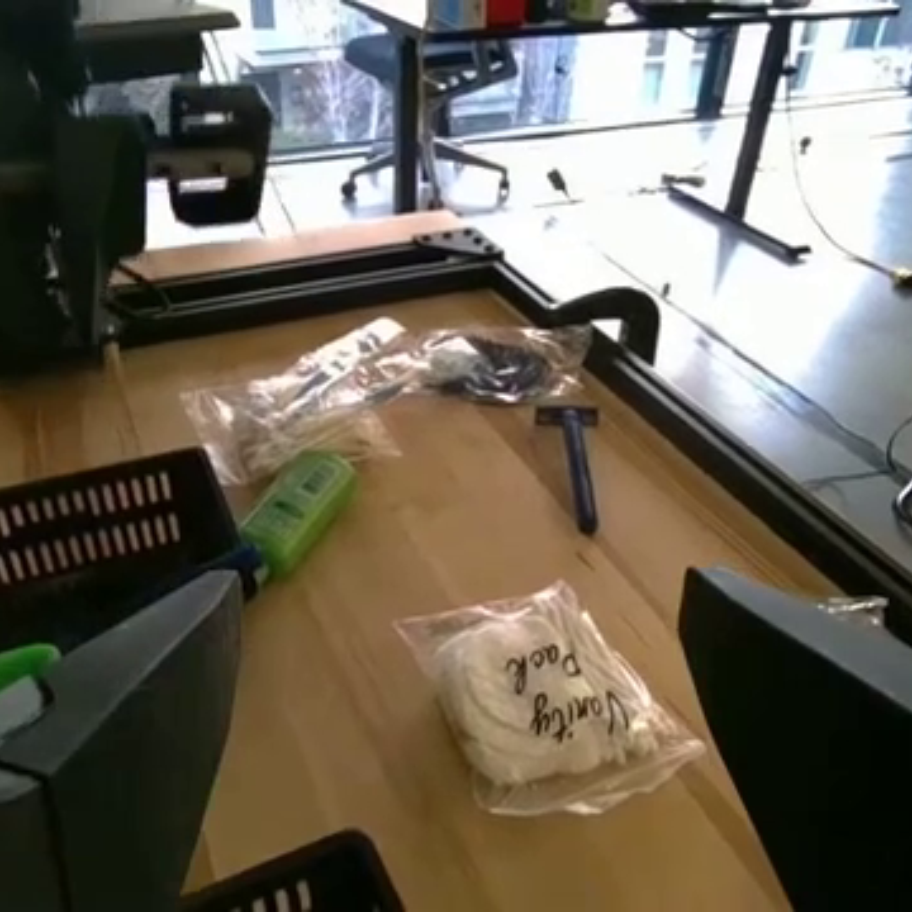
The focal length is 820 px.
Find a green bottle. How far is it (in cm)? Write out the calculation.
Location: (307, 497)
Endpoints: (270, 490), (322, 530)
Span in pixels = sqrt((322 - 270)^2 + (530 - 490)^2) = 66 px
Actual span ≈ 3.5 cm
Depth = focal length * actual span / span in pixels = 820 * 3.5 / 66 = 43.5 cm
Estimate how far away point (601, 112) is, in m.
3.822
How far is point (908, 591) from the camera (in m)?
0.377
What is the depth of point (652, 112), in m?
3.926
